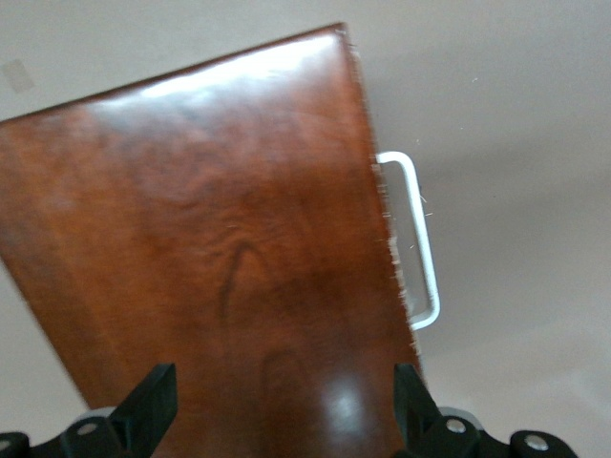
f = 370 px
Q: How far ahead of the fingertips, in the direction they point, is the handle?
A: Around 32.0cm.
Q: Looking at the image, how far left or right of the fingertips is the handle?
A: 15.6cm to the right.
